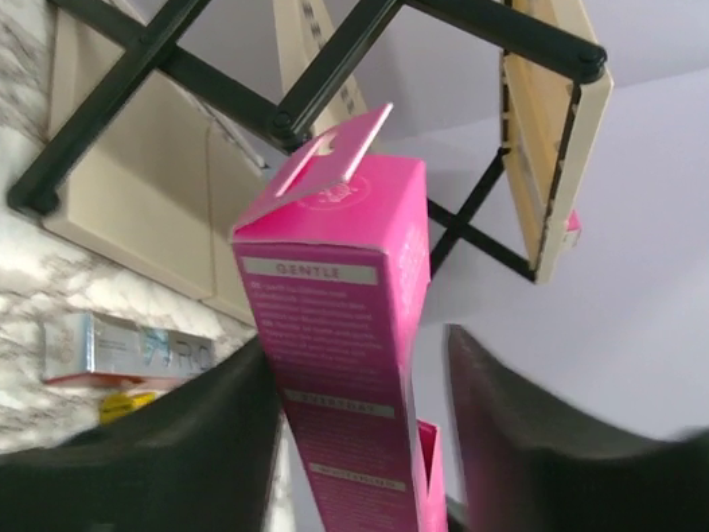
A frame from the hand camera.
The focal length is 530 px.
the camera and point <222, 364> less than 7 inches apart?
=> yes
How far does the camera sit from point <362, 302> (inches)? A rough figure will do. Leave out the unit.
=> 4
Checking: how far is point <532, 225> from my camera right now (inches)? A rough figure will do. Leave out the unit.
=> 28
Is point <209, 125> nearer the camera than point <690, 191> is?
=> yes
Distance between point <479, 235> and point <222, 364> please
I need it in inches. A rough figure will do. Leave out the unit.
=> 29
Is point <479, 235> farther from the camera than point <575, 437>, or is it the other way around?
=> point <479, 235>
Give an estimate of the distance between point <362, 302> and point <532, 225>. I need it in inches. A rough figure will do. Leave out the unit.
=> 26
